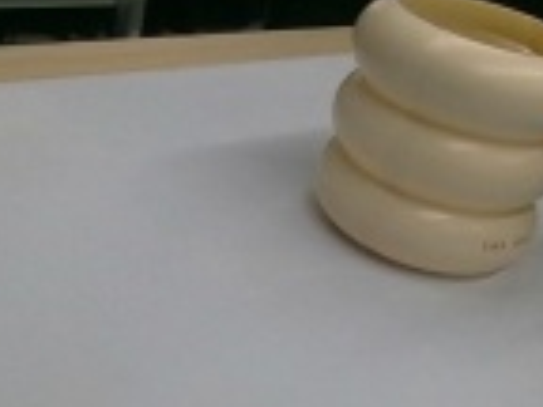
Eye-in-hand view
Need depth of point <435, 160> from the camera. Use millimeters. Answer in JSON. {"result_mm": 326}
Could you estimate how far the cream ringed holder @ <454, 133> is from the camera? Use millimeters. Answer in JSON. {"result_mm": 324}
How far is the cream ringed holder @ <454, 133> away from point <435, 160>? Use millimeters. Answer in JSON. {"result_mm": 12}
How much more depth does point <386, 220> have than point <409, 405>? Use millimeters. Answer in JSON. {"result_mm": 63}
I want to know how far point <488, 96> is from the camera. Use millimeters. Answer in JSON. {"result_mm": 312}
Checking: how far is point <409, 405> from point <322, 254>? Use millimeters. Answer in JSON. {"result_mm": 90}
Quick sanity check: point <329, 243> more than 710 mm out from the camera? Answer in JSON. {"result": false}
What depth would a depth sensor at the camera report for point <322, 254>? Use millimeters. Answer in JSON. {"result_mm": 352}
